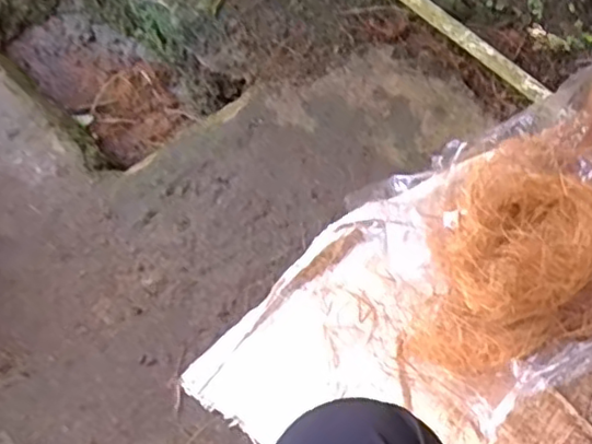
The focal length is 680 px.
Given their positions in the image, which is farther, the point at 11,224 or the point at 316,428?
the point at 11,224

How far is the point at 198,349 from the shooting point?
30.00 inches

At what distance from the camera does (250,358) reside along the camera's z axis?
0.74 m

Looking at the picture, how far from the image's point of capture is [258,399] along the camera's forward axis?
72.0 centimetres

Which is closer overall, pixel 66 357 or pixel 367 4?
pixel 66 357

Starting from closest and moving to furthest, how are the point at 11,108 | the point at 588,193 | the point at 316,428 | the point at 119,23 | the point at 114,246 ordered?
the point at 316,428, the point at 588,193, the point at 114,246, the point at 11,108, the point at 119,23

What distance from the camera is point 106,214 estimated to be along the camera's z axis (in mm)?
854

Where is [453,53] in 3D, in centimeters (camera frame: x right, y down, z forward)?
(20.9, -22.5, 87.9)

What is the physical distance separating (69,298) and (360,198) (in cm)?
35.1

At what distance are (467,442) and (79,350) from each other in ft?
1.41

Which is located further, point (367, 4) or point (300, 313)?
point (367, 4)

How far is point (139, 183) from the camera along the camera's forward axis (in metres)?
0.86

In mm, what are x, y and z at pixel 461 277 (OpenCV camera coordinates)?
(152, 51, 613)

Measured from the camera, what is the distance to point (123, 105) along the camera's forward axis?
1.13m

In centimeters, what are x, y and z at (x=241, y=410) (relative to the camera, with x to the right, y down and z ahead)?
(-5.3, 19.3, 72.0)

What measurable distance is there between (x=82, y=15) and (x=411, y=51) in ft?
2.14

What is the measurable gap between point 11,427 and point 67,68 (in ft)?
2.06

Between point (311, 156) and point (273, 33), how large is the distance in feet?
0.72

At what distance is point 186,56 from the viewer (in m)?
1.00

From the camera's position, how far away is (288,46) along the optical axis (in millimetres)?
935

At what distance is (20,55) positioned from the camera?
4.041 feet

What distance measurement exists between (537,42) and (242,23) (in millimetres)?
409

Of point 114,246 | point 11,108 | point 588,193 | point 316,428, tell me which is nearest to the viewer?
point 316,428
